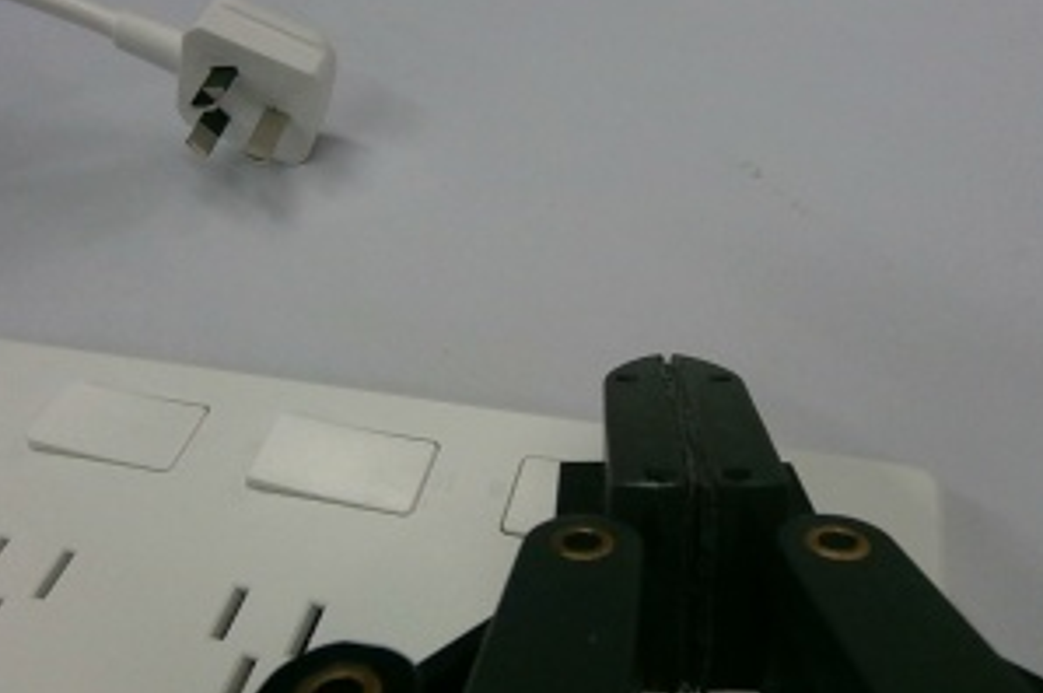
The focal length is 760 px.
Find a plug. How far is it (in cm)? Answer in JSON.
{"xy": [253, 57], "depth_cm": 19.3}
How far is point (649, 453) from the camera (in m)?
0.081
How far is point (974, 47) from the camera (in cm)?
22.5
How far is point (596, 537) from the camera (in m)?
0.070
